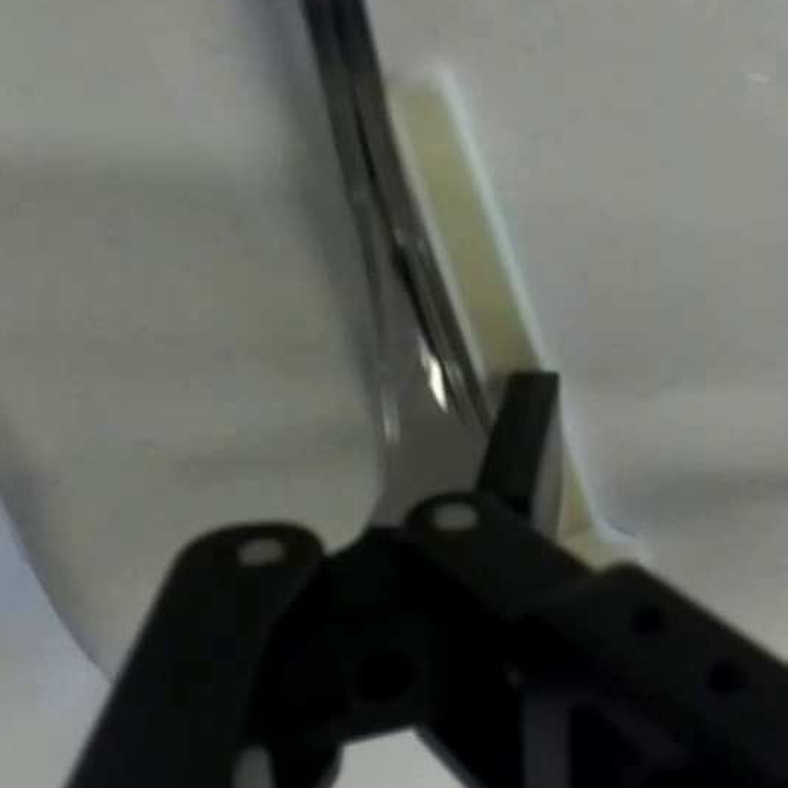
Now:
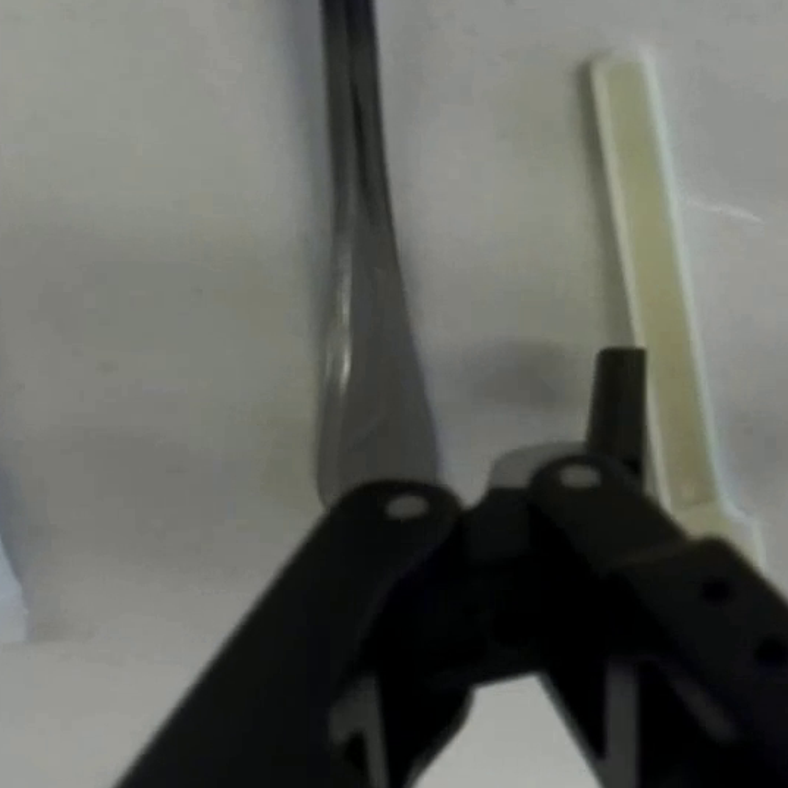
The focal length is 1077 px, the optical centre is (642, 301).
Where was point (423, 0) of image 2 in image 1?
[422, 6]
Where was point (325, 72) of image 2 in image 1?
[325, 105]
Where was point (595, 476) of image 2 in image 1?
on the gripper
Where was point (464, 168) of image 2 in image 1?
[496, 180]
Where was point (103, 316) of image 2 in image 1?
[131, 401]
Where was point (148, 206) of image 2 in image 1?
[157, 281]
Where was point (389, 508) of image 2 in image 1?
on the gripper
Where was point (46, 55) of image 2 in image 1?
[7, 141]
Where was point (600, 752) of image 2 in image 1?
on the gripper
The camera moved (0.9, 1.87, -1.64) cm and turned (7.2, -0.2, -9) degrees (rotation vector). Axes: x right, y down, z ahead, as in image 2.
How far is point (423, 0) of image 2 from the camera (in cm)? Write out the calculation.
Match in image 1: (422, 6)
Lens distortion: small
Without the rotation = (422, 6) rotated by (-7.2, 0.2, 9) degrees = (469, 118)
Disparity in y = 118 - 0 = 118 px
Pixels from centre = 118 - 301 = -183 px
Depth = (focal length × move down - pixels from centre × move ahead) / disparity = (1077 × 1.87 - (-183) × (-1.64)) / 118 = (2013.99 - 300.12) / 118 = 1713.87 / 118 = 14.5 cm
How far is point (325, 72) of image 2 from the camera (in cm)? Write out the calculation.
Match in image 1: (325, 105)
Lens distortion: small
Without the rotation = (325, 105) rotated by (-7.2, 0.2, 9) degrees = (358, 196)
Disparity in y = 196 - 72 = 124 px
Pixels from centre = 196 - 301 = -105 px
Depth = (focal length × move down - pixels from centre × move ahead) / disparity = (1077 × 1.87 - (-105) × (-1.64)) / 124 = (2013.99 - 172.2) / 124 = 1841.79 / 124 = 14.9 cm
